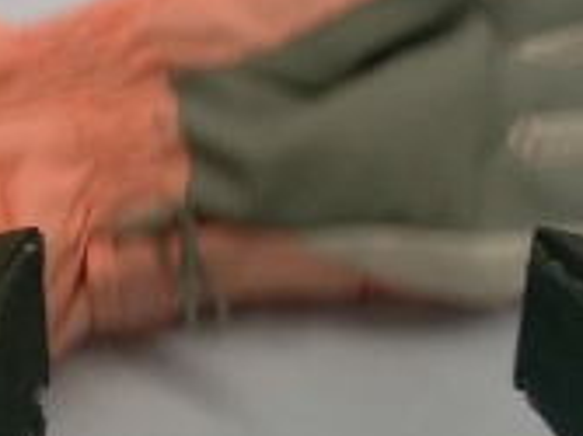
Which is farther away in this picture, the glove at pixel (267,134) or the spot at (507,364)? The spot at (507,364)
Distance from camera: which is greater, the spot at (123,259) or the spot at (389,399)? The spot at (389,399)
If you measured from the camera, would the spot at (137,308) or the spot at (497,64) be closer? The spot at (137,308)
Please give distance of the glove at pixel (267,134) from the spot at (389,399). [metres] 0.067 meters
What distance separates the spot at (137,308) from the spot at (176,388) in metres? 0.025 meters
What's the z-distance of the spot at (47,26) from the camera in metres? 0.166 meters
